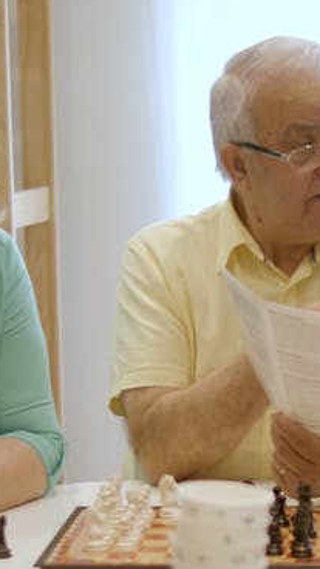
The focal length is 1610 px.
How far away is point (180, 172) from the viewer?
4489 millimetres

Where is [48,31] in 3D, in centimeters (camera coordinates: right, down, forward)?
(-30, -69, 443)

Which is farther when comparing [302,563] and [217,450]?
[217,450]

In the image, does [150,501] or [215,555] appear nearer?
[215,555]

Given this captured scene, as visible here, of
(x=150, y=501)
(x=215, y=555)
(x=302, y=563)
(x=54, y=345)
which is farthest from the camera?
(x=54, y=345)

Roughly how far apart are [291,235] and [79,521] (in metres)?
0.76

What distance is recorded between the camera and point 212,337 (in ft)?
8.89

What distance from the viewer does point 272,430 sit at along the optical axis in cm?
239

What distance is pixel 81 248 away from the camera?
15.2ft

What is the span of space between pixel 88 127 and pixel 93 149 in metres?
0.06

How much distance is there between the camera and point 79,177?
4622 mm

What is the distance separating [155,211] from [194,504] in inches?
125

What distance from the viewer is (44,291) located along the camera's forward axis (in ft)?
14.8

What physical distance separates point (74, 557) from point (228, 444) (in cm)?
61

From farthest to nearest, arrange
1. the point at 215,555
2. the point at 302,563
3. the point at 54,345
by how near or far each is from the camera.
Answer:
the point at 54,345 → the point at 302,563 → the point at 215,555

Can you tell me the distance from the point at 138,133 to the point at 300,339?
247 centimetres

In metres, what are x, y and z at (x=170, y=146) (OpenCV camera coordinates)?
(0.03, -0.38, 4.49)

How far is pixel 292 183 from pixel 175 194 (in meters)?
1.84

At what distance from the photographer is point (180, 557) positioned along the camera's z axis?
4.67 feet

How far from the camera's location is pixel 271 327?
2.20 m

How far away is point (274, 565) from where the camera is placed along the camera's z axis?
193 centimetres

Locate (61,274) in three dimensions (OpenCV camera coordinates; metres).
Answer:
(-0.29, -0.03, 4.66)

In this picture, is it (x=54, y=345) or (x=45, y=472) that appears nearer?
(x=45, y=472)
